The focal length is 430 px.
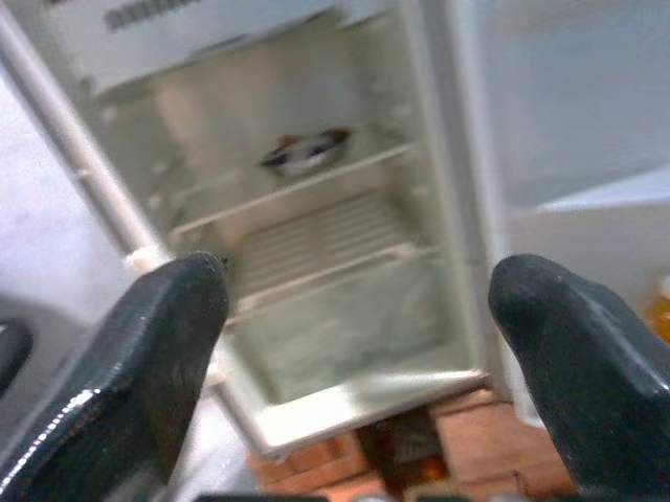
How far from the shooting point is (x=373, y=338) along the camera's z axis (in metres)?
0.808

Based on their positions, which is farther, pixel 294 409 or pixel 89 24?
pixel 294 409

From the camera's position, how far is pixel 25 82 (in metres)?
0.448

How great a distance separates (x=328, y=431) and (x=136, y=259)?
0.460 m

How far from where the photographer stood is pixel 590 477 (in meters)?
0.070

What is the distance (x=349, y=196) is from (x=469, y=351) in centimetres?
40.4

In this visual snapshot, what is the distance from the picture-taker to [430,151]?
573 millimetres

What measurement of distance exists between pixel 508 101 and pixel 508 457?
57.8 centimetres

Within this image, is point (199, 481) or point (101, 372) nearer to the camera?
point (101, 372)

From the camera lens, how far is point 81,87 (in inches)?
20.69

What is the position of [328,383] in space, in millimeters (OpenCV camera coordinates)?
(-16, 259, 838)

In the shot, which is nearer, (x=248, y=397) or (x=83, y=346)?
(x=83, y=346)

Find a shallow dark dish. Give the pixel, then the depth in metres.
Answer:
(304, 153), 0.670 metres

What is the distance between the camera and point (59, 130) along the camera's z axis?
0.477 metres

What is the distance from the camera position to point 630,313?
6.9cm

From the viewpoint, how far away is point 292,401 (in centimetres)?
84.0

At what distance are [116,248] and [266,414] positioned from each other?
1.408 feet

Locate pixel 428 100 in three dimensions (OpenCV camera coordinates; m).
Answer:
(0.112, -0.184, 0.516)
